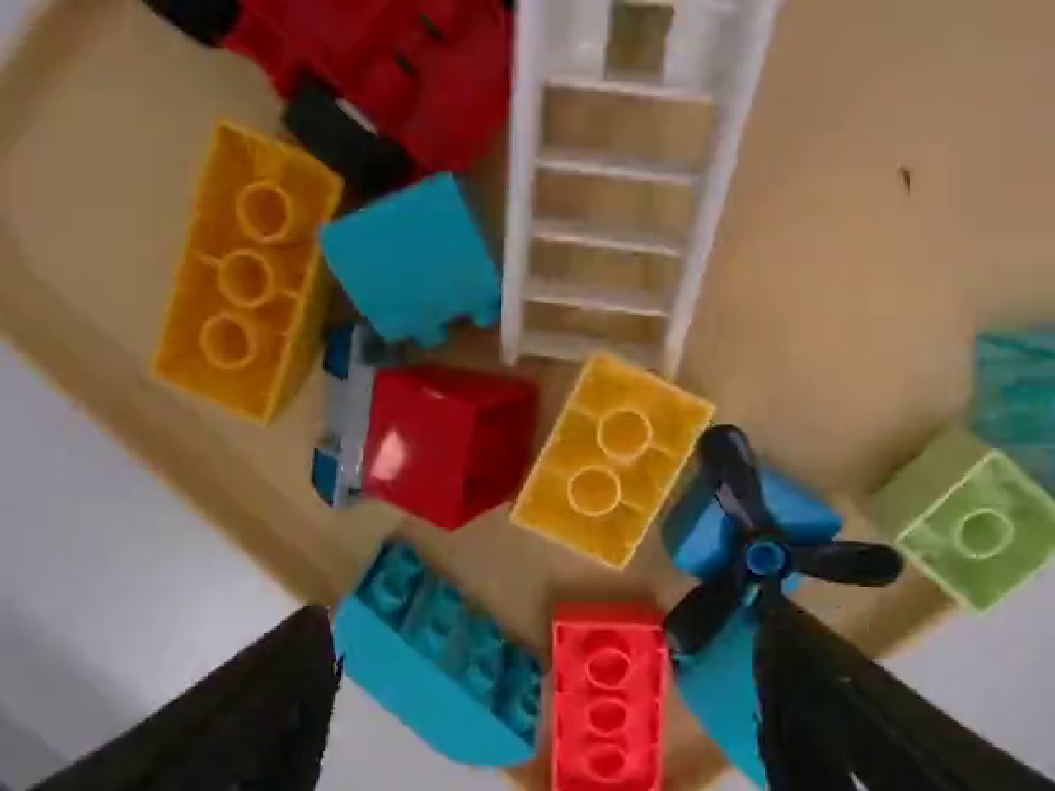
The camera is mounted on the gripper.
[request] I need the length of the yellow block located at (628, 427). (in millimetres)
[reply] ~47 millimetres
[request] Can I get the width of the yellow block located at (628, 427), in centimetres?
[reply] ~3.1 centimetres
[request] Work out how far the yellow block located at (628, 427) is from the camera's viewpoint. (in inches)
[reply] ~6.0 inches
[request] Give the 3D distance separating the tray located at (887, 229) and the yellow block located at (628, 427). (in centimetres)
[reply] ~8.2 centimetres
